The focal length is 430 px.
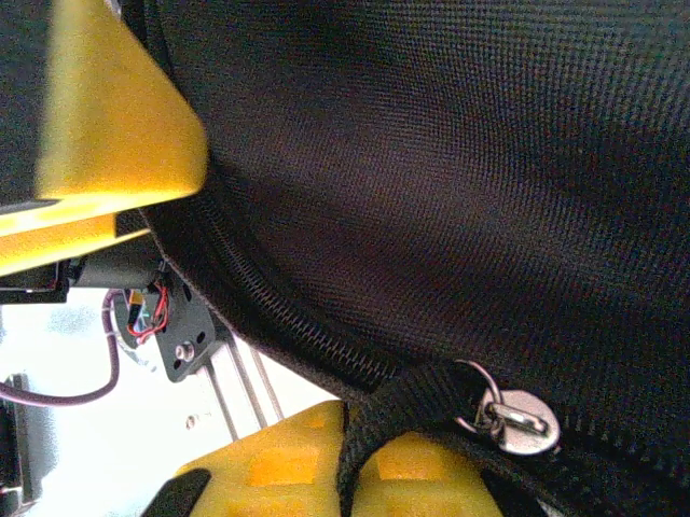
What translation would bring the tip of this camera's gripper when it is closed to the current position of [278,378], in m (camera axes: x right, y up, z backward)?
(-0.039, -0.031, -0.149)

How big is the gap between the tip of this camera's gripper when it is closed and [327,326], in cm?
2.6

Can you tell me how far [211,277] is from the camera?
126 millimetres

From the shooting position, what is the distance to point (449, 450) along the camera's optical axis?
0.069 meters

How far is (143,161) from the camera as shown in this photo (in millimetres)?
74

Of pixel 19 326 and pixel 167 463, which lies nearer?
pixel 167 463

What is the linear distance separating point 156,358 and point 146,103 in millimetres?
300

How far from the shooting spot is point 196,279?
12.5 cm

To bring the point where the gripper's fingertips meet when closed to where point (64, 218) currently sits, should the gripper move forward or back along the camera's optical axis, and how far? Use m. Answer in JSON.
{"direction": "back", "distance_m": 0.019}

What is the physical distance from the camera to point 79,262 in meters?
0.272

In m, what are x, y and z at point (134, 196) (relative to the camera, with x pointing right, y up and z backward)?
(-0.037, 0.012, -0.073)

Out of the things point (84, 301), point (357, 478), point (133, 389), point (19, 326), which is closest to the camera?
point (357, 478)

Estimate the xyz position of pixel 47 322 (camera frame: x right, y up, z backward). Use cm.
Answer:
(-35.3, -7.1, -49.9)

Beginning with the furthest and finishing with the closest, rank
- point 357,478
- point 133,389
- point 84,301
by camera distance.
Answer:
point 84,301, point 133,389, point 357,478

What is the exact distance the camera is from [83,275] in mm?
271

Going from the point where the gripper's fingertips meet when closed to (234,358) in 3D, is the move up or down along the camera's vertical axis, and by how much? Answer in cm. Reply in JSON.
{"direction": "down", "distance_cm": 2.5}

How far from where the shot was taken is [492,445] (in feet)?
0.223

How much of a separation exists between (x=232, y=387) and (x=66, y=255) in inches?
6.21

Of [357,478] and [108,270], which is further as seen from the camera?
[108,270]

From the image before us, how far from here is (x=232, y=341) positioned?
0.273 m

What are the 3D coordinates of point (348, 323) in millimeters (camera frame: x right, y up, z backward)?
(1, -16, -114)

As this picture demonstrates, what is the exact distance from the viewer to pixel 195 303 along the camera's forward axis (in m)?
0.288

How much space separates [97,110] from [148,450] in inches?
13.35

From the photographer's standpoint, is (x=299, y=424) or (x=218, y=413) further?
(x=218, y=413)

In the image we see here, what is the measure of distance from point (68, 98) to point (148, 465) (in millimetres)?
346

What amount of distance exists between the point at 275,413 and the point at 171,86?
0.662ft

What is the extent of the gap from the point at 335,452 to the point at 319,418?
13mm
